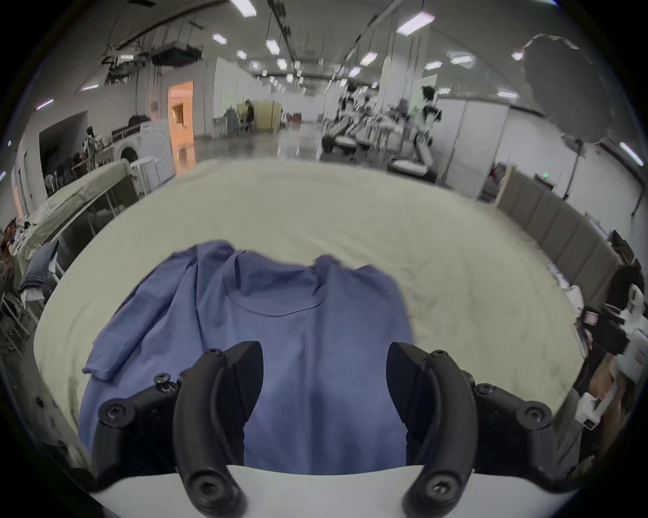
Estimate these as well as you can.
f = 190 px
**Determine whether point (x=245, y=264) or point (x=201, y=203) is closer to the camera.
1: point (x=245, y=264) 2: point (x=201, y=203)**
1

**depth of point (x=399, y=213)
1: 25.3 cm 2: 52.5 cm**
2

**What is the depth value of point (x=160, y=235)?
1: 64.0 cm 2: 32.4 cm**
2

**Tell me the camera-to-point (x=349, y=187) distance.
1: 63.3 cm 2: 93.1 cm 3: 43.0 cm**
1

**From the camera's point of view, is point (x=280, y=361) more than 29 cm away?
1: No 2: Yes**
1

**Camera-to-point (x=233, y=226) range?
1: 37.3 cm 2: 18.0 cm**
1

